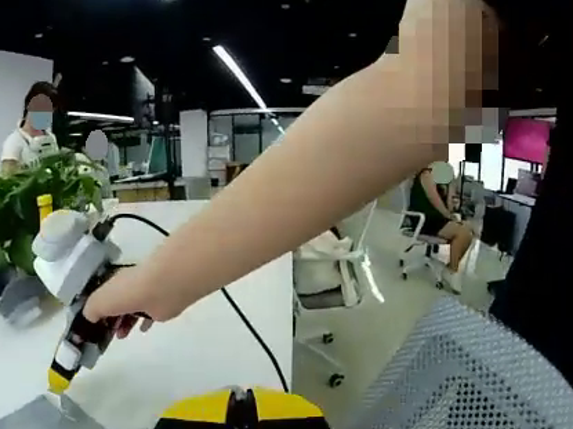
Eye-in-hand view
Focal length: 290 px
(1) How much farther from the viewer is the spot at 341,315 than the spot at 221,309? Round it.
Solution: ~54 inches
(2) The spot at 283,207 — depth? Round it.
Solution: ~7 inches
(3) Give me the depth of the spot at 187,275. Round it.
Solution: ~8 inches
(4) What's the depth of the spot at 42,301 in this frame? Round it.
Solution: ~15 inches
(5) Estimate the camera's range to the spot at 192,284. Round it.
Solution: ~8 inches
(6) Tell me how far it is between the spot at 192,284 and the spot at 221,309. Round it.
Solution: ~11 inches
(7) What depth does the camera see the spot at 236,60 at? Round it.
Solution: ~157 inches
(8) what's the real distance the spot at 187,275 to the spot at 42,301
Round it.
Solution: ~17 inches
